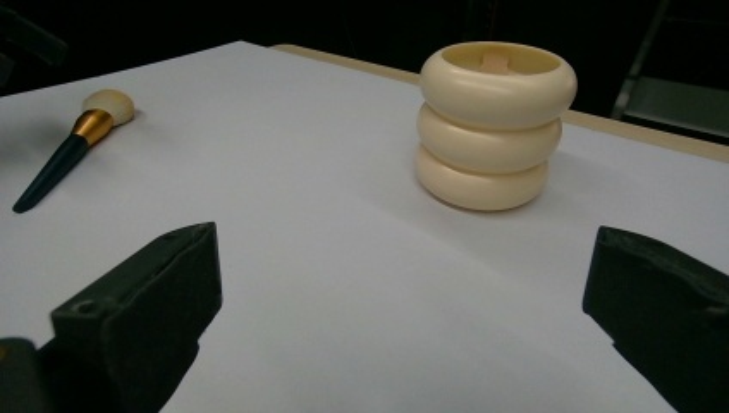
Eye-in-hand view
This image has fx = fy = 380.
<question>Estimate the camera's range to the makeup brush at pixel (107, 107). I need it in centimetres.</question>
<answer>38.7 centimetres</answer>
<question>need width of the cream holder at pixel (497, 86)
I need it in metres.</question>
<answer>0.095 metres</answer>
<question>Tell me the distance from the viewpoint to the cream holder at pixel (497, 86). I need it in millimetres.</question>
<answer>223 millimetres</answer>
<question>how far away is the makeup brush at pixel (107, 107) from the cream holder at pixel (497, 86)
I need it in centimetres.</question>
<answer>38.6 centimetres</answer>
